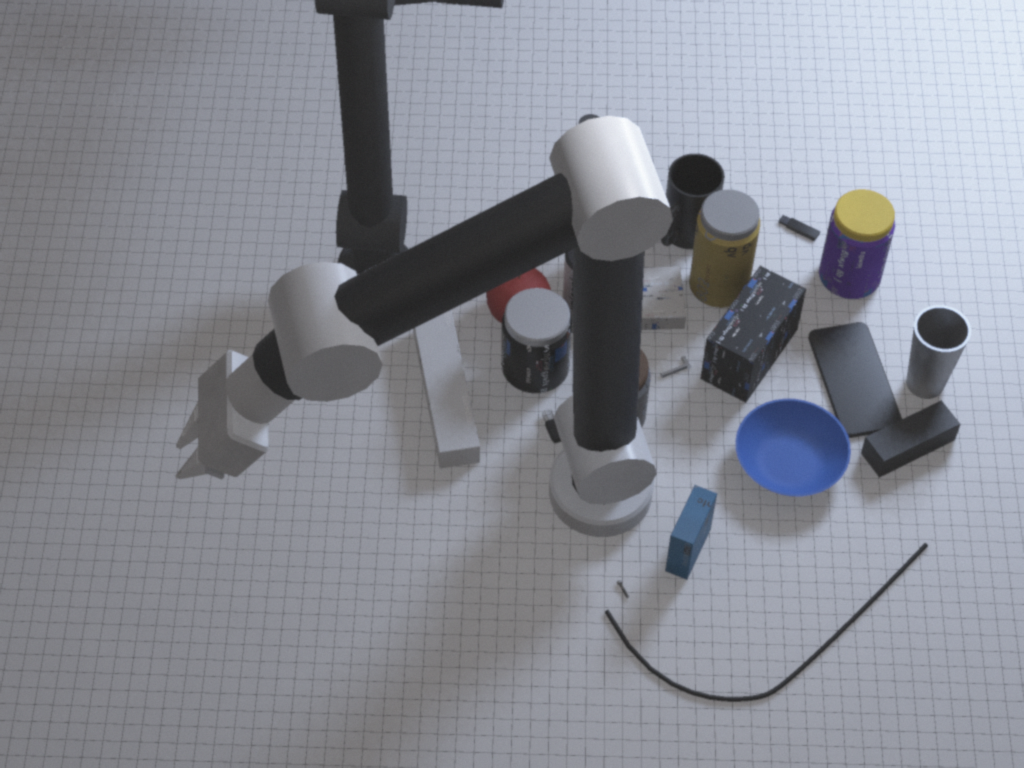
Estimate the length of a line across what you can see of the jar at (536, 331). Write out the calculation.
Real size ≈ 13.0 cm
Opposite edges: (534, 393), (538, 288)
Apparent size = √((538 - 534)² + (393 - 288)²) = 105 px
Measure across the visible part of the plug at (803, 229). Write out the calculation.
Real size ≈ 5.2 cm
Opposite edges: (780, 218), (817, 236)
Apparent size = √((817 - 780)² + (236 - 218)²) = 41 px
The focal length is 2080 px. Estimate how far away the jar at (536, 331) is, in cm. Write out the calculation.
Depth = focal length · real size / apparent size = 2080 · 13.0 / 105 = 257.5 cm
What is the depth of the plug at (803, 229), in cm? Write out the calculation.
Depth = focal length · real size / apparent size = 2080 · 5.2 / 41 = 263.8 cm
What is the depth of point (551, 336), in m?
2.415
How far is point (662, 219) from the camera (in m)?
1.930
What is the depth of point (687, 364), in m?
2.524
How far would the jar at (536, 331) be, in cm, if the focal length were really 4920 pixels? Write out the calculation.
Depth = focal length · real size / apparent size = 4920 · 13.0 / 105 = 609.1 cm
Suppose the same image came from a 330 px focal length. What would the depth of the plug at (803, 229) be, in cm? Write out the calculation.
Depth = focal length · real size / apparent size = 330 · 5.2 / 41 = 41.9 cm
